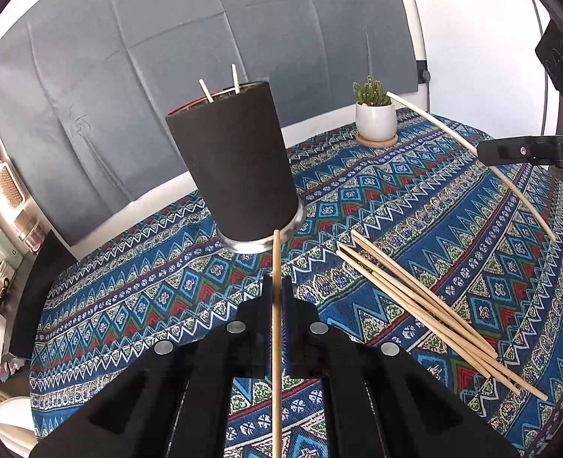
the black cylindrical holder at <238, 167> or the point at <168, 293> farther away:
the point at <168, 293>
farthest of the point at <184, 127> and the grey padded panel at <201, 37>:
the grey padded panel at <201, 37>
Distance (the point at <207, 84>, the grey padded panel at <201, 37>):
10.9 cm
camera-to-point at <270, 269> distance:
23.3 cm
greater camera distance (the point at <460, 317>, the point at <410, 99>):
the point at <410, 99>
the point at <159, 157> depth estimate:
42.3 cm
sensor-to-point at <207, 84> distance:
38.1 cm
